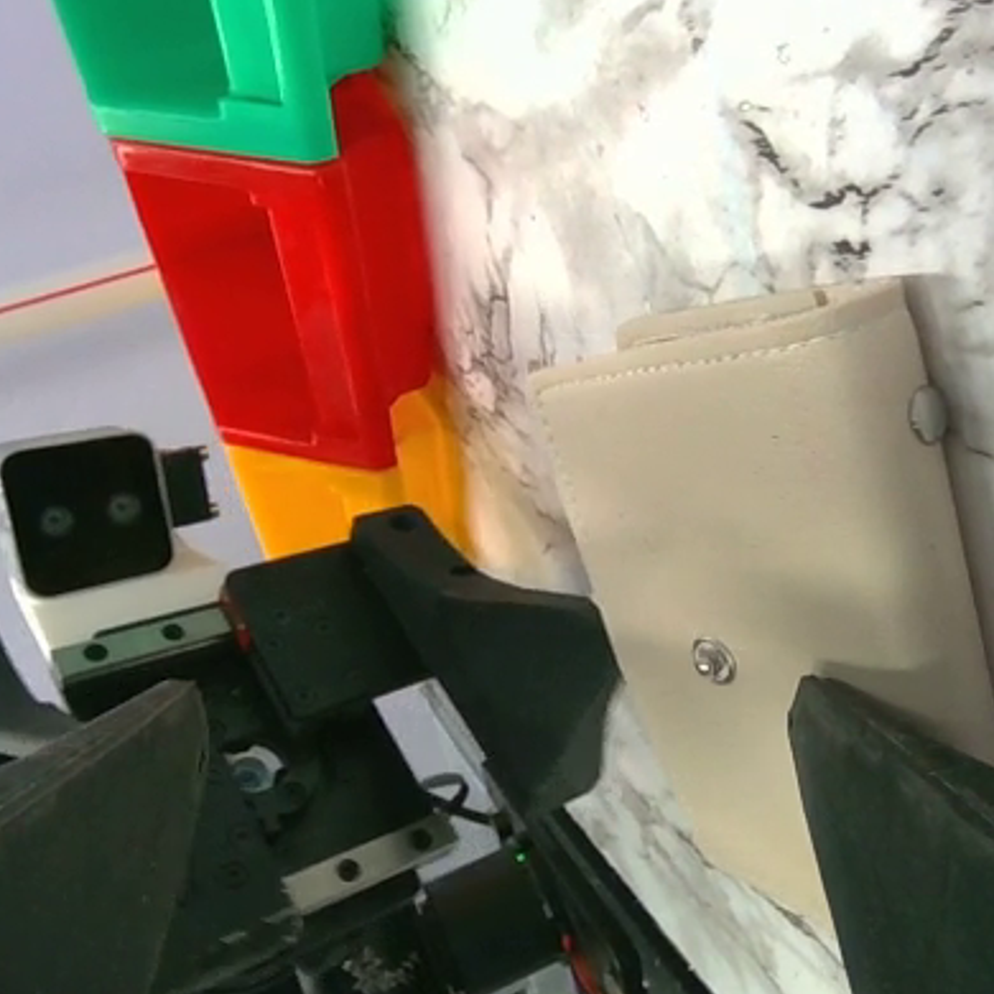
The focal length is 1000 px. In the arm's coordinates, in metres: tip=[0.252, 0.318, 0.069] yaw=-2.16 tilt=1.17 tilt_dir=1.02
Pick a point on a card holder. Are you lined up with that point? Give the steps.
Card holder: pixel (758, 505)
Spot straight below the gripper: (720, 624)
Error right in the image: about -0.001 m
Error up in the image: about 0.026 m
Image right, in the arm's axes = (cos(yaw), sin(yaw)) = (cos(-2.16), sin(-2.16)) = (-0.556, -0.831)
Image up, in the arm's axes = (-sin(yaw), cos(yaw)) = (0.831, -0.556)
Move = error right * image right + error up * image up = -0.001 * (-0.556, -0.831) + 0.026 * (0.831, -0.556) = (0.022, -0.014) m
Goal = tip + move = (0.252, 0.318) + (0.022, -0.014) = (0.274, 0.304) m
Length of the move = sqrt(0.022^2 + (-0.014)^2) = 0.026 m
Lined up (within 0.02 m)? 0.026 >= 0.02, so no
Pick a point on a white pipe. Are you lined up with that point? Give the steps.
White pipe: pixel (29, 312)
Spot straight below the gripper: (720, 624)
Error right in the image: about -0.387 m
Error up in the image: about -0.167 m, ignoring height (the point only appears above the landing spot because of the viewpoint)
Image right, in the arm's axes = (cos(yaw), sin(yaw)) = (cos(-2.16), sin(-2.16)) = (-0.556, -0.831)
Image up, in the arm's axes = (-sin(yaw), cos(yaw)) = (0.831, -0.556)
Move = error right * image right + error up * image up = -0.387 * (-0.556, -0.831) + (-0.167) * (0.831, -0.556) = (0.076, 0.414) m
Goal = tip + move = (0.252, 0.318) + (0.076, 0.414) = (0.328, 0.732) m
Length of the move = sqrt(0.076^2 + 0.414^2) = 0.421 m
Lined up (within 0.02 m)? 0.421 >= 0.02, so no
